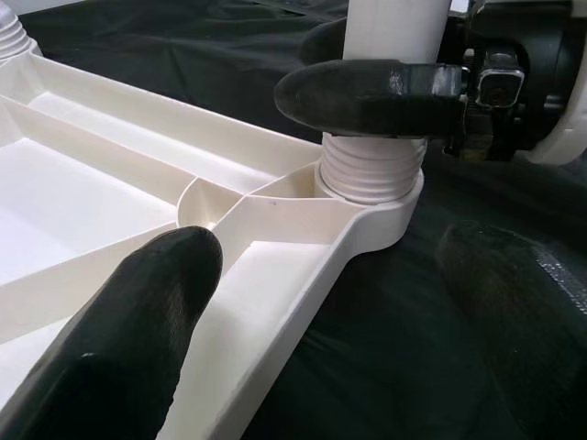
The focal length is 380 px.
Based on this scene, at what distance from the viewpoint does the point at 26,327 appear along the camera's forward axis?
0.155 meters

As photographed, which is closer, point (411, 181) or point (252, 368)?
point (252, 368)

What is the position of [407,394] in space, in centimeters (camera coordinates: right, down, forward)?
(4.3, 7.0, 14.3)

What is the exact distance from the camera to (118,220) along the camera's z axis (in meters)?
0.203

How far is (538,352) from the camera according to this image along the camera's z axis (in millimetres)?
64

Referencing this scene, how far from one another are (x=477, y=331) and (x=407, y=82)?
0.233 ft

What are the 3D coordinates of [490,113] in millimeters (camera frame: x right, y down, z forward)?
(60, -32, 115)

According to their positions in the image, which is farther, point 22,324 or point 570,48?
point 22,324

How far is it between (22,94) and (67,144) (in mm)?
85

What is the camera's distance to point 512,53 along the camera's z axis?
10.9 centimetres

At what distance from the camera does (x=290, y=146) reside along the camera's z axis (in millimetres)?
199

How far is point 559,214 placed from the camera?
204mm

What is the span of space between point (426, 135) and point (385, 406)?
0.101 metres

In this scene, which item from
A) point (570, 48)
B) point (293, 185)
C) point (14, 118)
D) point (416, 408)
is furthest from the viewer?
point (14, 118)

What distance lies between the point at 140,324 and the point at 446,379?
129mm

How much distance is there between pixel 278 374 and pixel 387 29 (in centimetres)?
12.9

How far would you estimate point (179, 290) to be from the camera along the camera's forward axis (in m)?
0.073

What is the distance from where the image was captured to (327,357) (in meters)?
0.153

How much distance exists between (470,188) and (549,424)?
0.589 feet

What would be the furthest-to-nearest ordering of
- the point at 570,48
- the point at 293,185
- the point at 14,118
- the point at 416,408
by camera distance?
the point at 14,118
the point at 293,185
the point at 416,408
the point at 570,48

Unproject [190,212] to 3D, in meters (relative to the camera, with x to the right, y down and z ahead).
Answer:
(-0.054, -0.002, 0.186)

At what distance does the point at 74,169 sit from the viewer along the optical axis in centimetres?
23.7

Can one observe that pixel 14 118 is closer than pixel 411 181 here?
No
